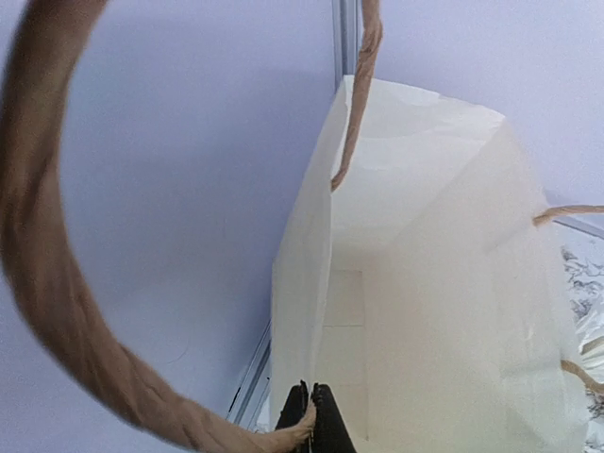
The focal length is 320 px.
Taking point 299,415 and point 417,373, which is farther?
point 417,373

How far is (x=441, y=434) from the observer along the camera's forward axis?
122 millimetres

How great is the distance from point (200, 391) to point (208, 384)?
0.02 metres

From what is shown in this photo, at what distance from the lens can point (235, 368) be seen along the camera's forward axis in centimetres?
38.4

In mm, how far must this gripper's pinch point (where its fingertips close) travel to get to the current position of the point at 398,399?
81

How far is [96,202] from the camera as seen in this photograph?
14.6 cm

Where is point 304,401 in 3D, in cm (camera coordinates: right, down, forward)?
(-0.1, 4.7, 8.0)

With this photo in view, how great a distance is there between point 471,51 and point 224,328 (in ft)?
1.56

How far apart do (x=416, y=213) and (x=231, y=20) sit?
7.73 inches

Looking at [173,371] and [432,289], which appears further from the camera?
[173,371]

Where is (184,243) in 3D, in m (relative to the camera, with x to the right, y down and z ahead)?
(-0.096, 0.009, 0.236)

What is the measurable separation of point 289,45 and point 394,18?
17.6cm

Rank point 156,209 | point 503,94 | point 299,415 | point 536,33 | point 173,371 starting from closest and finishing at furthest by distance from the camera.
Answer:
point 299,415
point 156,209
point 173,371
point 536,33
point 503,94

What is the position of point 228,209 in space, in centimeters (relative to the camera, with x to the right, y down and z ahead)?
(-7.2, -2.1, 28.5)

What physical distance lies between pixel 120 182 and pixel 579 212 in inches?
27.71

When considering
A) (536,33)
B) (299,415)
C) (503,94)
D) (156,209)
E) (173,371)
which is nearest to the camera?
(299,415)

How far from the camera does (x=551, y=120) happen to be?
0.37m

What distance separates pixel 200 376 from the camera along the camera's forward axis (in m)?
0.30

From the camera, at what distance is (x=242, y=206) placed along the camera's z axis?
0.31 metres

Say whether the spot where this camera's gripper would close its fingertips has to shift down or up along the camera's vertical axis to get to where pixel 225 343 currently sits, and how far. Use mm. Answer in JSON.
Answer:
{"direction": "down", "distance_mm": 74}

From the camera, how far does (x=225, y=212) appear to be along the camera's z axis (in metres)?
0.28

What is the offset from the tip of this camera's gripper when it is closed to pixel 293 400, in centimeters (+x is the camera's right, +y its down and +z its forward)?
(-0.5, -0.6, -1.2)

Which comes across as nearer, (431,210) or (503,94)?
(431,210)

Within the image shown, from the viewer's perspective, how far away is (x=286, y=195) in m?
0.40

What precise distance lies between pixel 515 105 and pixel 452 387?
0.44 m

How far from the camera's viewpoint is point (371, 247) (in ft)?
0.62

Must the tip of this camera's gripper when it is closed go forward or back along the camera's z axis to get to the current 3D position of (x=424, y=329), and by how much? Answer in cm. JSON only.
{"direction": "forward", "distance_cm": 6.1}
